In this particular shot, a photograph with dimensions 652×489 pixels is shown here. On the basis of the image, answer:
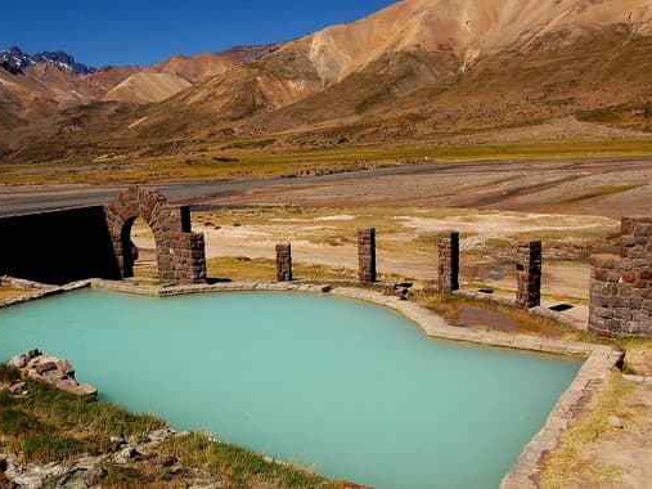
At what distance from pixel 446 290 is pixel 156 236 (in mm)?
11128

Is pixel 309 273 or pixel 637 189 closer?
pixel 309 273

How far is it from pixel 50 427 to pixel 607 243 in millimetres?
28405

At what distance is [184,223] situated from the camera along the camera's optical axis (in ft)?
75.1

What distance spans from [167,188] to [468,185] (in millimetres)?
36947

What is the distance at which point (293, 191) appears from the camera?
214 ft

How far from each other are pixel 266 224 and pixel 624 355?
32.6m

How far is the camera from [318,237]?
37.2 metres

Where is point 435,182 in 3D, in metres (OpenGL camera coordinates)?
(11.36, 6.48, -64.14)

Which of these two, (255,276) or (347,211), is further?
(347,211)

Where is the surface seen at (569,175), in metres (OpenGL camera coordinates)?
(23.58, 6.67, -59.70)

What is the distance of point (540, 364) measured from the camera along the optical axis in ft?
44.6

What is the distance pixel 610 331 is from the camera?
49.4ft

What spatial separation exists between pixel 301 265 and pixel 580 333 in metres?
15.6

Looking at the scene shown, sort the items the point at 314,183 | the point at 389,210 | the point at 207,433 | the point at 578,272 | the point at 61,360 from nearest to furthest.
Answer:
the point at 207,433 → the point at 61,360 → the point at 578,272 → the point at 389,210 → the point at 314,183

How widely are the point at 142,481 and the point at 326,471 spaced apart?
2801 millimetres

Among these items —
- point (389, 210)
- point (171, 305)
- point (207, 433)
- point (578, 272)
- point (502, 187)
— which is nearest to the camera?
point (207, 433)

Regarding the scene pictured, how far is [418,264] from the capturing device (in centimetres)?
2900

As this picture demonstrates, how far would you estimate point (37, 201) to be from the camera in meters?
66.8

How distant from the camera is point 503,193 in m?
53.1

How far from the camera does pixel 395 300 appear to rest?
18.8m

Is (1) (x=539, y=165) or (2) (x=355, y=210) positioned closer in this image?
(2) (x=355, y=210)

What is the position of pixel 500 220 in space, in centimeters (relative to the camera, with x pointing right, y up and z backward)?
(1117, 152, -3936)
